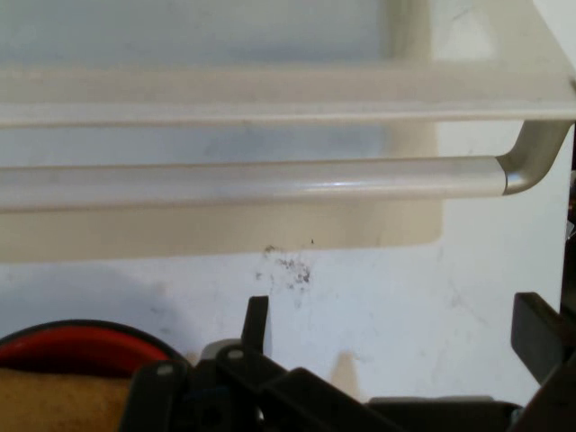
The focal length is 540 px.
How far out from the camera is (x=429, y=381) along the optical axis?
1.095 feet

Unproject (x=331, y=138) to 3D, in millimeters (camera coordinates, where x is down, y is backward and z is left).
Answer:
(-53, -370, -29)

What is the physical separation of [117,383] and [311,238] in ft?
0.47

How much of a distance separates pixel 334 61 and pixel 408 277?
15.8 cm

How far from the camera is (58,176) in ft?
0.81

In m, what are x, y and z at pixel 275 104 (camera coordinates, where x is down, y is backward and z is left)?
(-0.046, -0.226, 0.005)

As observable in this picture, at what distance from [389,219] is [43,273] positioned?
217mm

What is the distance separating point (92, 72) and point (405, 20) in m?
0.24

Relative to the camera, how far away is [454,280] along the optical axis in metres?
0.35

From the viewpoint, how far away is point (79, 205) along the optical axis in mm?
247

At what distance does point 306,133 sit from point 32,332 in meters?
0.20

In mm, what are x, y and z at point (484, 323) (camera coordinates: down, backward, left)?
(68, -346, -124)

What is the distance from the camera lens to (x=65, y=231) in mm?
337

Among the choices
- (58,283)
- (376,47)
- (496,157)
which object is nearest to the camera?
(496,157)

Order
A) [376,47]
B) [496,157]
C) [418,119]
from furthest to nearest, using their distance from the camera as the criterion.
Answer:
[376,47] > [496,157] > [418,119]

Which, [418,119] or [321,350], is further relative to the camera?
[321,350]

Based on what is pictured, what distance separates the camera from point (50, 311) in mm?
324

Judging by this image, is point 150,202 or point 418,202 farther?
point 418,202

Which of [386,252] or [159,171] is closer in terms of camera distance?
[159,171]

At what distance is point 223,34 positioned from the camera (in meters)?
0.38

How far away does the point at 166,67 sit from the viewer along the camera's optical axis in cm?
37.1

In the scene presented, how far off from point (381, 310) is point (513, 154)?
0.406ft

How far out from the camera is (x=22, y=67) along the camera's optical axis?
1.184 ft
